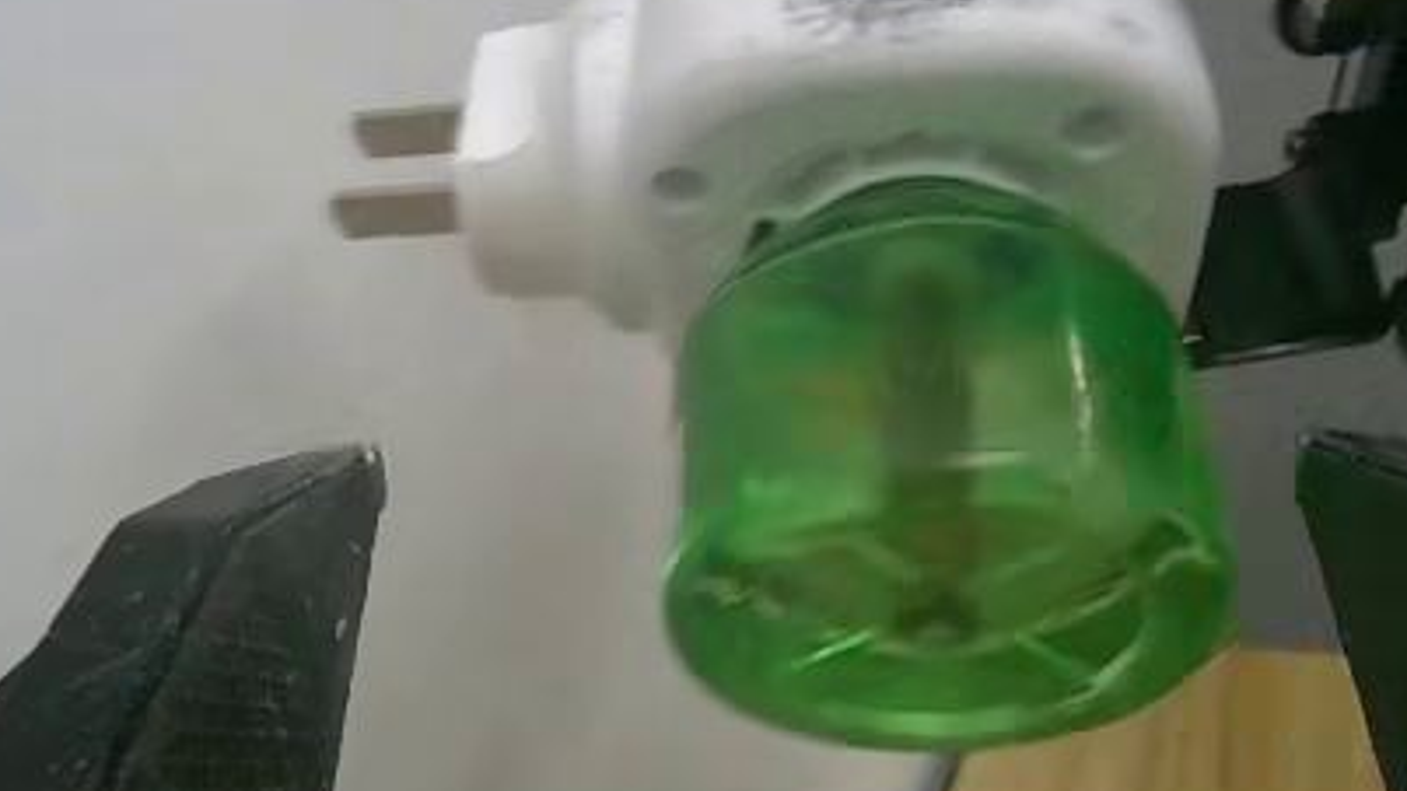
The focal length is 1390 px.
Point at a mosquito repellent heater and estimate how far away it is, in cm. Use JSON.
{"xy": [841, 82], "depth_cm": 10.2}
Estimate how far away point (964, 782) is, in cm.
49.7
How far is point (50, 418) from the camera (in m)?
0.164
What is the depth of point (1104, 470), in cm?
9.6
